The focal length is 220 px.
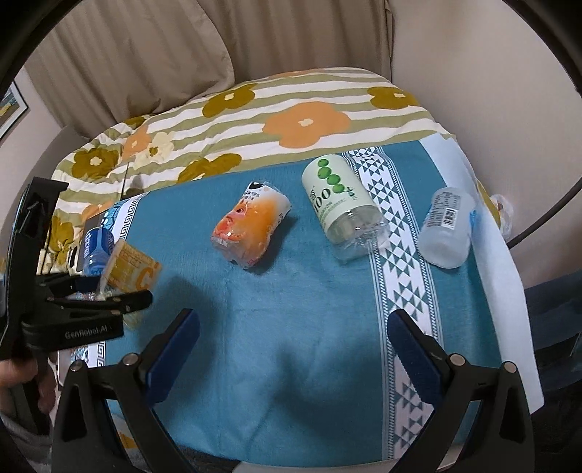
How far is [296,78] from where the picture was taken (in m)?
0.80

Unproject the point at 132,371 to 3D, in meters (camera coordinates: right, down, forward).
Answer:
(-0.055, 0.043, 0.054)

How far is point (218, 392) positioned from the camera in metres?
0.19

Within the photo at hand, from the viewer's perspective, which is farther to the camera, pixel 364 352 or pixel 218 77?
pixel 218 77

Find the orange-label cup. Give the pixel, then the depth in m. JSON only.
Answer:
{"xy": [133, 275], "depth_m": 0.158}

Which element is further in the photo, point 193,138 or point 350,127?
point 193,138

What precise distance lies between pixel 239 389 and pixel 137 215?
349 mm

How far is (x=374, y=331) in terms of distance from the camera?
0.650 feet

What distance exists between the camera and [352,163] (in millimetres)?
299

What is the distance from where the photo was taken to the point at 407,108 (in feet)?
1.91

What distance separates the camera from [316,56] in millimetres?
898

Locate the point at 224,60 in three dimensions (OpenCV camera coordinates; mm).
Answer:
(-335, -934, 787)

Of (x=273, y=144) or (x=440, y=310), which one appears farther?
(x=273, y=144)

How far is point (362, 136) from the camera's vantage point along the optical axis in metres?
0.56

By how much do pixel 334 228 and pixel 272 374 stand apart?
0.16 meters

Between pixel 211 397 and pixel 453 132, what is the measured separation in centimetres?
104.5

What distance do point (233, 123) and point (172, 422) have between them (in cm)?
87.7

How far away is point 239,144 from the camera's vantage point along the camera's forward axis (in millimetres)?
662

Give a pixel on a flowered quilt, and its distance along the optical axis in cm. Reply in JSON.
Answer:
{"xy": [255, 116], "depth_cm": 71.7}
